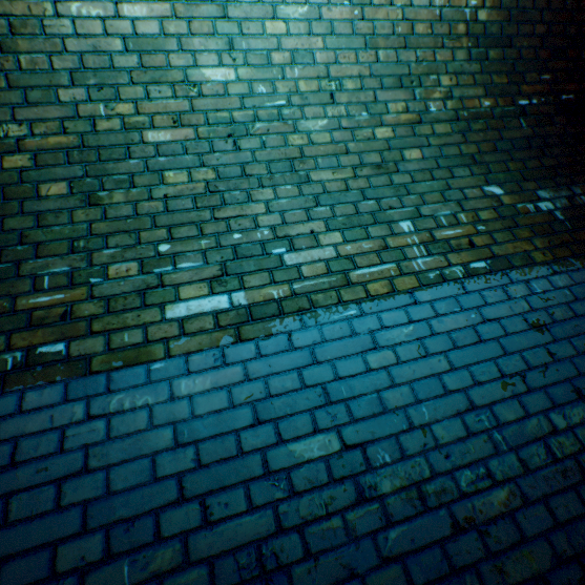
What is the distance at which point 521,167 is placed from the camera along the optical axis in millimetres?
2404

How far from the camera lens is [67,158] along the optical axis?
1.88 meters

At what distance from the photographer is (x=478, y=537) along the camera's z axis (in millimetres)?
1205

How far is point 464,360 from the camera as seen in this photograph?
5.22 feet

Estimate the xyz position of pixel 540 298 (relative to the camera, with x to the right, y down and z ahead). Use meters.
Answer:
(1.38, 0.04, 1.84)

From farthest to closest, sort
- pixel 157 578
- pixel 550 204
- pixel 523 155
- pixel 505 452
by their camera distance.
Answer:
pixel 523 155 → pixel 550 204 → pixel 505 452 → pixel 157 578

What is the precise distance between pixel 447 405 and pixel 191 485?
1095 mm

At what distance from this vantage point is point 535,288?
6.15ft

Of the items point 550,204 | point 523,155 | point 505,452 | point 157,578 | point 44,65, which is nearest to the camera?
point 157,578

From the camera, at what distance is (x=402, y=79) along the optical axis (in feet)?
7.83

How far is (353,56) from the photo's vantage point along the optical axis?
230 centimetres

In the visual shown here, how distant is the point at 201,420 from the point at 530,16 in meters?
3.72

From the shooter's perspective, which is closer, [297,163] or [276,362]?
[276,362]

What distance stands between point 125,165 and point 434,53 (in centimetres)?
230

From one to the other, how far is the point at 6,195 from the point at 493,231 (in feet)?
9.04

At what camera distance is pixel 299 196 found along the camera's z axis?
203 cm

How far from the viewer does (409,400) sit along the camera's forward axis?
146cm

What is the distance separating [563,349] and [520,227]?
33.1 inches

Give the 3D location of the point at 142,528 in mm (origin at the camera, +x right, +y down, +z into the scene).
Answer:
(-507, 799, 1147)

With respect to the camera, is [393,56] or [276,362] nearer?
[276,362]

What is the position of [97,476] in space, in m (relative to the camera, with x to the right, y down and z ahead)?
(-0.70, 0.66, 1.22)

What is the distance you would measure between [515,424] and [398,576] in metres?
0.79

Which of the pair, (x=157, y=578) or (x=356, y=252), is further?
(x=356, y=252)
